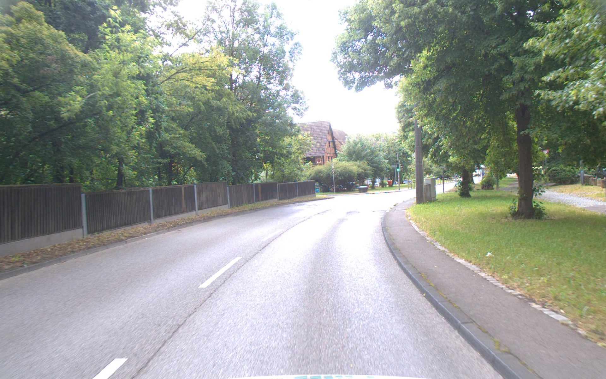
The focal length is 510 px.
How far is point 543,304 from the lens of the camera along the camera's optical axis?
5903 millimetres

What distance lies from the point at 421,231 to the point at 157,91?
8768 mm

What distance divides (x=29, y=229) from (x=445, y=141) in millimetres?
14633

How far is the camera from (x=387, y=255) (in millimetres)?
10999

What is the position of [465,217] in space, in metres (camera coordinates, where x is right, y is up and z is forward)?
(5.06, -0.96, 16.40)

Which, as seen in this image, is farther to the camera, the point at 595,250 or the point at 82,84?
the point at 82,84

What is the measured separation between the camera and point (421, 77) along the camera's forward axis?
15.7m

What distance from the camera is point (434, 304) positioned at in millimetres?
6593

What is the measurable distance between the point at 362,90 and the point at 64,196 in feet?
31.1

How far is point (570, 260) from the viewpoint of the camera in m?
7.69

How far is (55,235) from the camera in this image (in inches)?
416

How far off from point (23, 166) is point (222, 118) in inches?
475

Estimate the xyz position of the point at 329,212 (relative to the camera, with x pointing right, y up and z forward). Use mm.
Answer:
(1069, -1200, 24954)

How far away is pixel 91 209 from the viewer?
475 inches

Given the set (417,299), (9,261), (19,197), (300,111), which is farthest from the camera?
(300,111)

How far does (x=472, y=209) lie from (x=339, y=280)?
13.2 m

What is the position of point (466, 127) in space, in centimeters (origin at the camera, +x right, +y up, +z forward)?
(531, 189, 1712)

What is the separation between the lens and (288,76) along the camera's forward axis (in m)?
29.3

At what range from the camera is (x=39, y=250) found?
32.1 ft

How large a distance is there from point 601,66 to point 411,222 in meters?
10.9

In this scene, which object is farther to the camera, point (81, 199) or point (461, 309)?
point (81, 199)

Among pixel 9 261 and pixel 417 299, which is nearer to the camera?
pixel 417 299

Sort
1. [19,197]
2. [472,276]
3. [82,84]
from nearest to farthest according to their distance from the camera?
[472,276]
[19,197]
[82,84]
